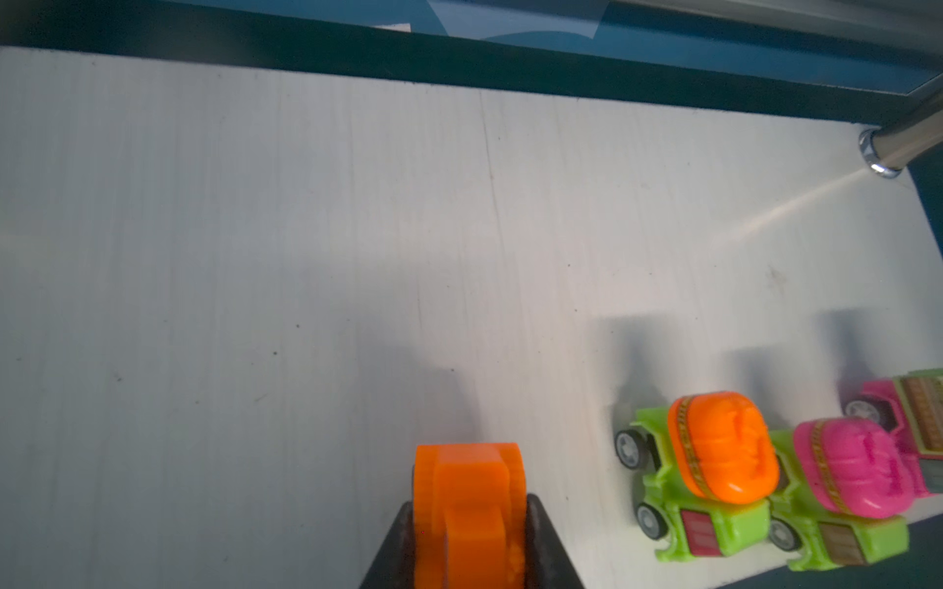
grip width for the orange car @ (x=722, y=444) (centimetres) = 3
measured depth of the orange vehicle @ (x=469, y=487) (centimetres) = 7
